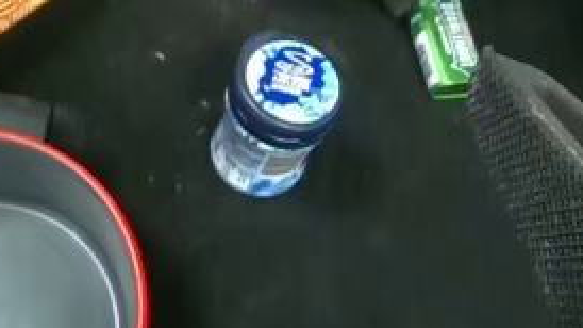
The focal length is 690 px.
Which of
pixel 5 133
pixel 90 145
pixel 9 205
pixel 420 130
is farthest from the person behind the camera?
pixel 420 130

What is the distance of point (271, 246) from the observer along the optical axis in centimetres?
34.4

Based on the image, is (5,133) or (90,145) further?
(90,145)

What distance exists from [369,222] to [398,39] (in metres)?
0.115

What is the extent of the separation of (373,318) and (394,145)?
0.305 feet

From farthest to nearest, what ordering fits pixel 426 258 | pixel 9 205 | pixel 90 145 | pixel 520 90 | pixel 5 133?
pixel 426 258 > pixel 90 145 > pixel 9 205 > pixel 5 133 > pixel 520 90

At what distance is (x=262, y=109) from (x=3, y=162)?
118 millimetres

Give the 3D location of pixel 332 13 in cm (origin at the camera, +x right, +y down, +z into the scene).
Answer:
(2.3, -8.8, 40.9)

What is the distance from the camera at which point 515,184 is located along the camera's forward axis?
0.119 m

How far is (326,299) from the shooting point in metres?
0.341

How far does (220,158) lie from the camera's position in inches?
13.59

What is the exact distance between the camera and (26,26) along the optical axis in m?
0.358

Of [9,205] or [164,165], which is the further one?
[164,165]

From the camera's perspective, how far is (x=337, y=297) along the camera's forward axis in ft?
1.126

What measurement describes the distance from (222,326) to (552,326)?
160 mm

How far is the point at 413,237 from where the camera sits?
1.201 ft

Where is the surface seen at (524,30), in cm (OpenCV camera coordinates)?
(13.6, -8.0, 43.6)

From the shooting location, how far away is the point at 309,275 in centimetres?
34.3

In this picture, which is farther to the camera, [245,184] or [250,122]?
[245,184]

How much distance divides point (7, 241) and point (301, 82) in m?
0.156

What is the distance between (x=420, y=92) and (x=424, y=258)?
0.310 ft

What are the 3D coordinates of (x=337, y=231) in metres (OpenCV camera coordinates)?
(0.021, 0.033, 0.356)

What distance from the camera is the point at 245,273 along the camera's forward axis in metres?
0.335
